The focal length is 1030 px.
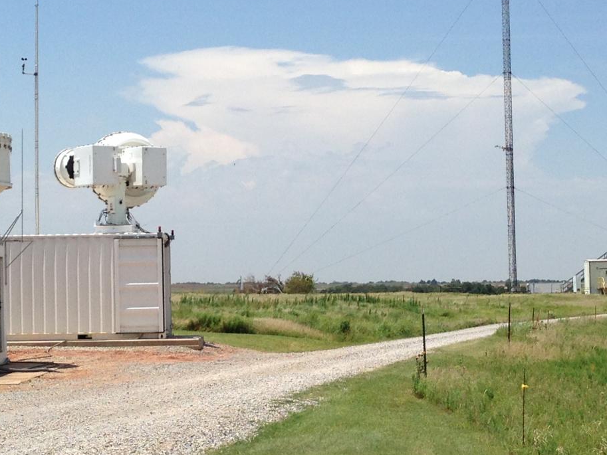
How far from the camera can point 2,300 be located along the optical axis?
2280 cm

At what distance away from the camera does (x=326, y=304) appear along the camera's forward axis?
50.4m

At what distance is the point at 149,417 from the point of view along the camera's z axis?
14417 millimetres

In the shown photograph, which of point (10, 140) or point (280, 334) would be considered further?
point (280, 334)

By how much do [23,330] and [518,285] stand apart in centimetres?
5697

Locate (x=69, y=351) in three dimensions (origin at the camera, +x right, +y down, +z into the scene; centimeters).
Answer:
(-598, 317, 2623)

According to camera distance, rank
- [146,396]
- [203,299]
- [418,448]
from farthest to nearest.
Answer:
[203,299], [146,396], [418,448]

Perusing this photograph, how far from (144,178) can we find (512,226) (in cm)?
4090

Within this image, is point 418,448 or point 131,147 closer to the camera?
point 418,448

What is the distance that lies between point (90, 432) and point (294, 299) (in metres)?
43.0

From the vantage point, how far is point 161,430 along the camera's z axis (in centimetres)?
1315

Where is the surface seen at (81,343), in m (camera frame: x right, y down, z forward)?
(-5.87, 3.08, 27.14)

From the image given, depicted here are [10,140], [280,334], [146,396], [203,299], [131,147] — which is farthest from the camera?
[203,299]

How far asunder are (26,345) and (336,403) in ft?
44.5

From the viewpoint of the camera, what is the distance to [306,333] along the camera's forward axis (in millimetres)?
36692

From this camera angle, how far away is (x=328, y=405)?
15967mm

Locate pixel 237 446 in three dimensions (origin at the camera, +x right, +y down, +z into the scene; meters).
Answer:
(-0.79, 2.60, 12.28)

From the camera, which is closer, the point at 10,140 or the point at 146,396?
the point at 146,396

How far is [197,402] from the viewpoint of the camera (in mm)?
16292

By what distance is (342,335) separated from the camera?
37202 mm

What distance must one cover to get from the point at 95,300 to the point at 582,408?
13643 mm

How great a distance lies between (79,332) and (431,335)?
13.4 meters

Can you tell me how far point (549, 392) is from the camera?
2078 cm
